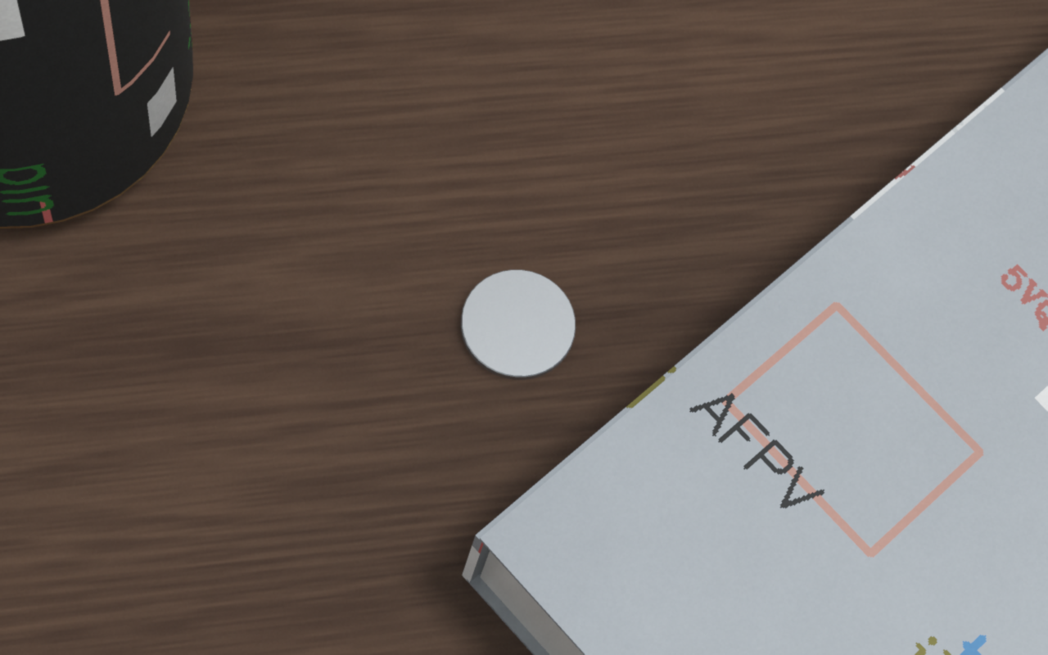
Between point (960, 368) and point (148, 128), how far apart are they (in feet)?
0.494

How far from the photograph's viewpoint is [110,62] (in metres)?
0.342

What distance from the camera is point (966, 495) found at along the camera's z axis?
36.2cm

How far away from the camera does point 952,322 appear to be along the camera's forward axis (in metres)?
0.373

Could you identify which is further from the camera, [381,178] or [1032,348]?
[381,178]

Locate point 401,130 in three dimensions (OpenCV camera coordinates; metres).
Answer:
(-0.024, -0.038, 0.406)

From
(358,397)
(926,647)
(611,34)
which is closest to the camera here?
(926,647)

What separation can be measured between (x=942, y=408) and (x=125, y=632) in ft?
0.485

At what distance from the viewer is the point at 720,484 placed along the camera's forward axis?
357 mm

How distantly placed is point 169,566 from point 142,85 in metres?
0.085

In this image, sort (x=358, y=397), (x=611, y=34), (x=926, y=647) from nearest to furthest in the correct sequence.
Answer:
(x=926, y=647) → (x=358, y=397) → (x=611, y=34)

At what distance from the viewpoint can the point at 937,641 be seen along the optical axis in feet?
1.154

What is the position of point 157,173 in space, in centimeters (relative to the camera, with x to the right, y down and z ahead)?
(-6.9, -2.9, 39.7)

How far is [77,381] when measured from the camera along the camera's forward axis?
381mm

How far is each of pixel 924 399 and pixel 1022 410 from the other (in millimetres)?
18

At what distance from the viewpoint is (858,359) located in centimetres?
36.8

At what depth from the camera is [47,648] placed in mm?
363

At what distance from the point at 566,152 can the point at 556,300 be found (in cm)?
3.2

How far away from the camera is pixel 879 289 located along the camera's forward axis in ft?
1.226

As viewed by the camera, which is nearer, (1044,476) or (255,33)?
(1044,476)

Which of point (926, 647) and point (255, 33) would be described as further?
point (255, 33)

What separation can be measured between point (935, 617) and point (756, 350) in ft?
0.180

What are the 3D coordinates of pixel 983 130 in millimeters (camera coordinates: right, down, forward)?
(85, -36, 388)
